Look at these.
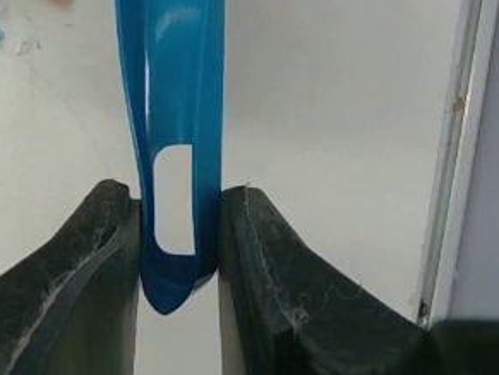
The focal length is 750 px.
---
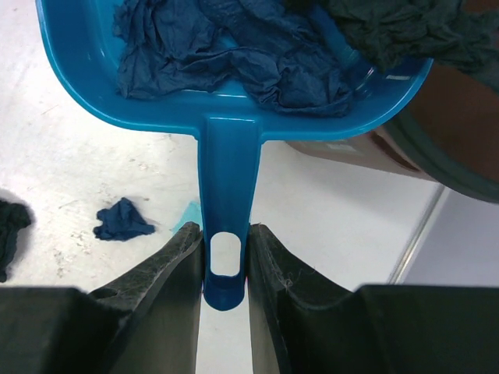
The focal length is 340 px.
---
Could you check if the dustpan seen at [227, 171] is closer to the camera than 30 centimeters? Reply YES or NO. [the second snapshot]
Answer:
YES.
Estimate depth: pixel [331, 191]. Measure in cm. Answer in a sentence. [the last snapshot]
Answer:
The distance between the lens and pixel [331, 191] is 41.0 centimeters.
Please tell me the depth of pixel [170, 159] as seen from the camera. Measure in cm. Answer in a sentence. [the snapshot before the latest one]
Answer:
Seen from the camera, pixel [170, 159] lies at a depth of 13.4 centimeters.
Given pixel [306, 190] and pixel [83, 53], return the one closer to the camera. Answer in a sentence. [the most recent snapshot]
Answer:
Of pixel [306, 190] and pixel [83, 53], the lower depth value goes to pixel [83, 53].
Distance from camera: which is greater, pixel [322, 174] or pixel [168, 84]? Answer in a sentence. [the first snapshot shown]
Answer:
Comparing pixel [168, 84] and pixel [322, 174], the more distant object is pixel [322, 174].
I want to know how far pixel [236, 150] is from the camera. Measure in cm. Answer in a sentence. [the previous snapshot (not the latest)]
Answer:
The estimated depth of pixel [236, 150] from the camera is 40.2 centimeters.
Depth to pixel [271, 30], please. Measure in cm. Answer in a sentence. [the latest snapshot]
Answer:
The range from the camera to pixel [271, 30] is 10.8 centimeters.
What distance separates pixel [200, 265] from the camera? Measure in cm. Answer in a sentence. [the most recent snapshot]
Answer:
Along the camera's viewing axis, pixel [200, 265] is 12.2 centimeters out.
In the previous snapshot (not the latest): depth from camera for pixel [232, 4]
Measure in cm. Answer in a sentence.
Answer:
Pixel [232, 4] sits 39.2 centimeters from the camera.
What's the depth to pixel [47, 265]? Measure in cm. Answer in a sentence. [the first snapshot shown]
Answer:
Pixel [47, 265] lies at roughly 9.4 centimeters from the camera.
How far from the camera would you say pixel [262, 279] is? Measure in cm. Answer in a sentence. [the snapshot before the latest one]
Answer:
The range from the camera to pixel [262, 279] is 9.2 centimeters.
